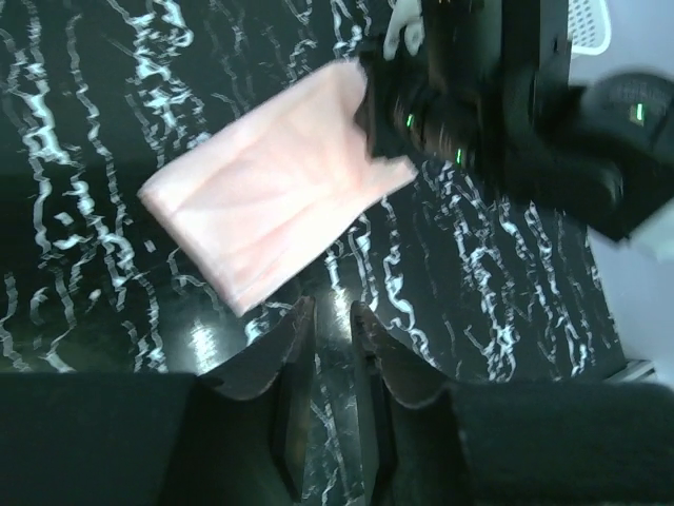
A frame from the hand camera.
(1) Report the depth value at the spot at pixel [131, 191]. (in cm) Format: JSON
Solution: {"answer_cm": 36.5}
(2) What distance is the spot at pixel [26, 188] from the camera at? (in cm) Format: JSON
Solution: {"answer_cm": 32.9}
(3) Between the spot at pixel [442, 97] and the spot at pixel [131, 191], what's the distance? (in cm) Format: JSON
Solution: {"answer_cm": 27.7}
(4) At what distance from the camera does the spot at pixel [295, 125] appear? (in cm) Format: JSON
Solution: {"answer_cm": 40.6}
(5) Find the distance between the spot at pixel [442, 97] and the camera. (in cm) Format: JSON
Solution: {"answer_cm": 25.5}
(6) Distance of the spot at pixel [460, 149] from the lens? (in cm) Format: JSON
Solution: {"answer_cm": 24.8}
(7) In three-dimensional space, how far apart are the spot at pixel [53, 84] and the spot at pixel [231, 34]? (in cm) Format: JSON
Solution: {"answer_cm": 18.0}
